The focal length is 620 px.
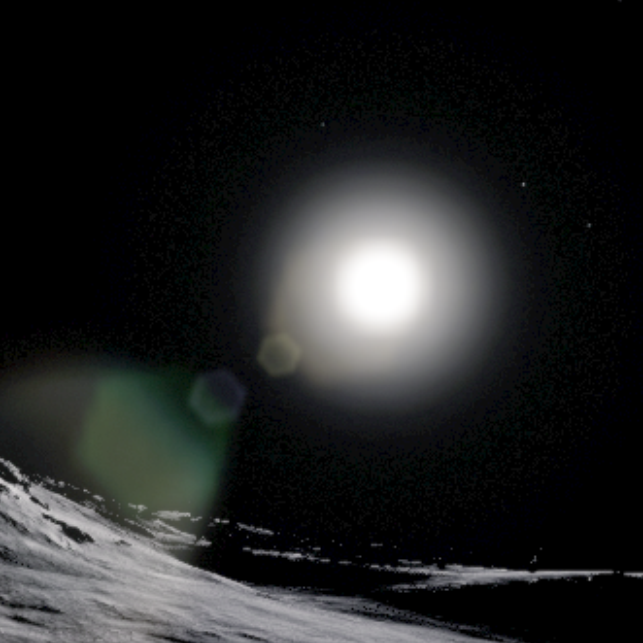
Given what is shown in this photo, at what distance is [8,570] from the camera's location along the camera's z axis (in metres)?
12.7

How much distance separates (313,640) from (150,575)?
7.62 metres

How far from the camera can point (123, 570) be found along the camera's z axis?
17.4m

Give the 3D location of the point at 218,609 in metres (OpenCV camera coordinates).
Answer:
(-2.43, 6.75, 13.62)

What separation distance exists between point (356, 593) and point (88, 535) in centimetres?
985

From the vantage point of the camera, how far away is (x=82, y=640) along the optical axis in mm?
8236

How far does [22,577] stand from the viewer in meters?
12.1

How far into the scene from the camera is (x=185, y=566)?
21.6 meters

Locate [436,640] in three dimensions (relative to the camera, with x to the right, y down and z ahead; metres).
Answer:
(2.72, 7.94, 15.00)

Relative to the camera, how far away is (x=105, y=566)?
17504 millimetres

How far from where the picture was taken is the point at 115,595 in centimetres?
1249

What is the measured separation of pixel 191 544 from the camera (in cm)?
3029

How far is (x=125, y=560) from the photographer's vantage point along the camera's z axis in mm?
19522

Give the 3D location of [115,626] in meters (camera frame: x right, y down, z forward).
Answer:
(-3.42, 5.09, 9.49)
